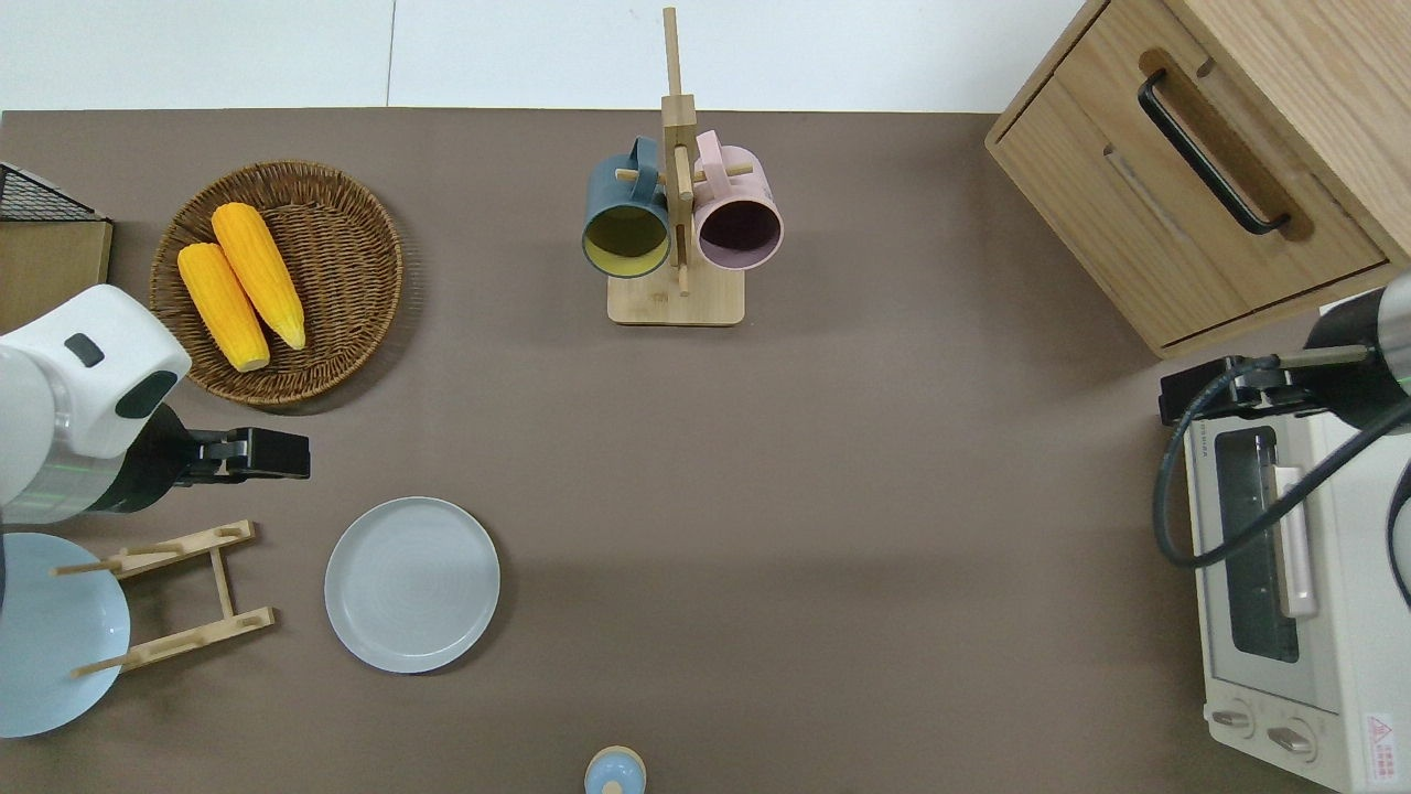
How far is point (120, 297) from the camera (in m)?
0.417
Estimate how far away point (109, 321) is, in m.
0.407
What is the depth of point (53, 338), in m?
0.399
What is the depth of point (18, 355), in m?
0.373
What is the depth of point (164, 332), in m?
0.415
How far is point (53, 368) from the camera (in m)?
0.388
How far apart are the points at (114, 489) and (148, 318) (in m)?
0.100
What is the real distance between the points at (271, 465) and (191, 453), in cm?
4.6
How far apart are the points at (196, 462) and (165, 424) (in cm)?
3.4
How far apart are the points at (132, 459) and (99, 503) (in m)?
0.032
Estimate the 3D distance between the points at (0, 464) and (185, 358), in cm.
9.3
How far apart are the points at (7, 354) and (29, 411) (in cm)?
3.3
